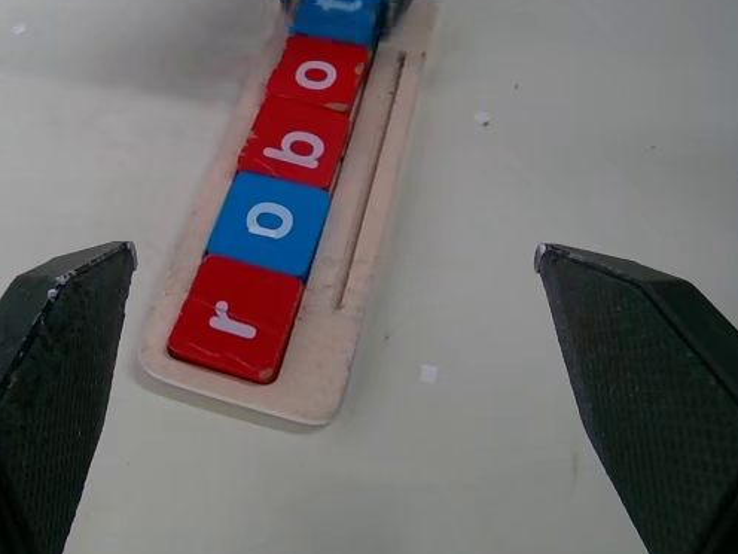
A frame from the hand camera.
(1) How far does the blue block at (273, 218) lie from the point of view of this shot?
Solution: 177 mm
(2) What gripper opening do I need for the blue block at (273, 218)?
Solution: 31 mm
